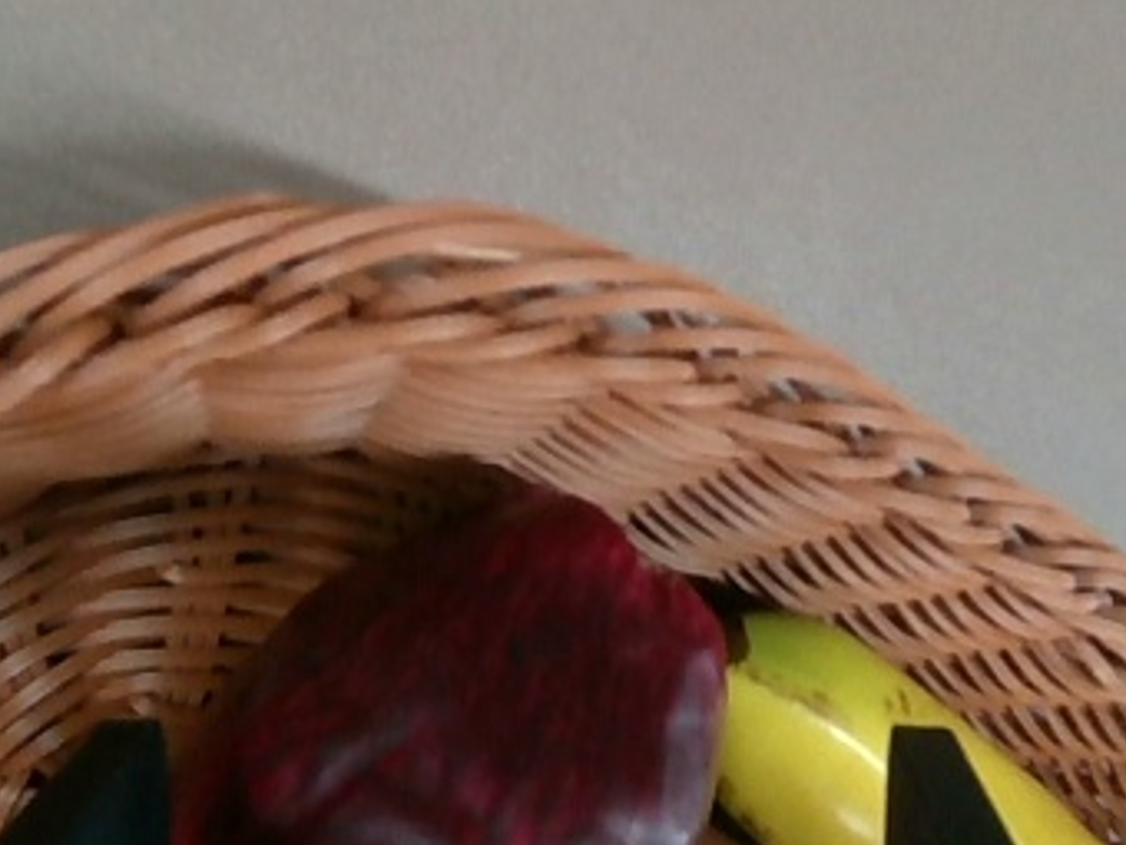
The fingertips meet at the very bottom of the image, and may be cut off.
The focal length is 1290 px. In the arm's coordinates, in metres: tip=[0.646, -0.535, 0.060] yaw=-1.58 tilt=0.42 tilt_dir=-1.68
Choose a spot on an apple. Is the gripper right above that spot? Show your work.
Apple: pixel (448, 823)
Spot straight below the gripper: (525, 804)
Gap right in the picture ≈ -0.012 m
Gap up in the picture ≈ 0.002 m
Picture right, in the arm's axes = (cos(yaw), sin(yaw)) = (cos(-1.58), sin(-1.58)) = (-0.009, -1.000)
Picture up, in the arm's axes = (-sin(yaw), cos(yaw)) = (1.000, -0.009)
Move = gap right × picture right + gap up × picture up = -0.012 × (-0.009, -1.000) + 0.002 × (1.000, -0.009) = (0.002, 0.012) m
New position = tip + move = (0.646, -0.535) + (0.002, 0.012) = (0.648, -0.523) m
Distance to move = √(0.002² + 0.012²) = 0.012 m
Lined up (within 0.02 m)? 0.012 < 0.02, so yes
